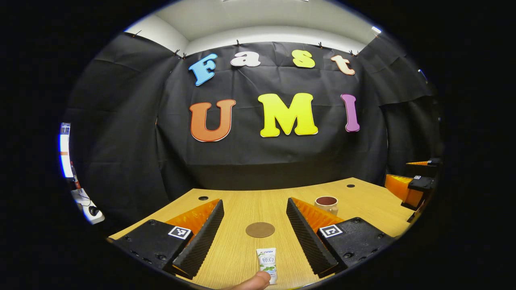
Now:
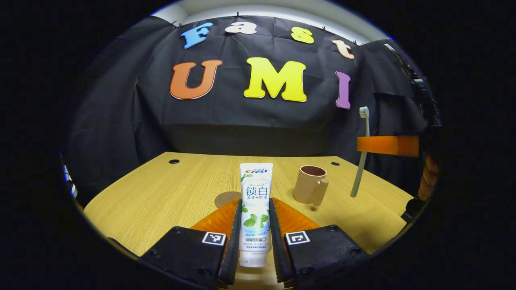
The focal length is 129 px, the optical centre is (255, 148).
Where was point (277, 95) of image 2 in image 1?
[291, 131]
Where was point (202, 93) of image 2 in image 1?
[222, 135]
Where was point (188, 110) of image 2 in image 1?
[211, 151]
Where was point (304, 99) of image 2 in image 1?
[315, 131]
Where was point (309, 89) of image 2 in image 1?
[319, 120]
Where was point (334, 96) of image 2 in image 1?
[343, 121]
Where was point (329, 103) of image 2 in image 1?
[339, 130]
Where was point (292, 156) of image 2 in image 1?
[310, 184]
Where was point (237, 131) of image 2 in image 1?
[258, 169]
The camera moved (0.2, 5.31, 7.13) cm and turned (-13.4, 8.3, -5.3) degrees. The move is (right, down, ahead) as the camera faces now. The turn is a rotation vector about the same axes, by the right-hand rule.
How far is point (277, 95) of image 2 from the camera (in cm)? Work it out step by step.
Match in image 1: (291, 131)
Lens distortion: too large to triangulate
Depth by eye ≈ 61.1 cm
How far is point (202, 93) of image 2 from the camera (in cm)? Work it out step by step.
Match in image 1: (222, 135)
Lens distortion: too large to triangulate
Depth by eye ≈ 55.3 cm
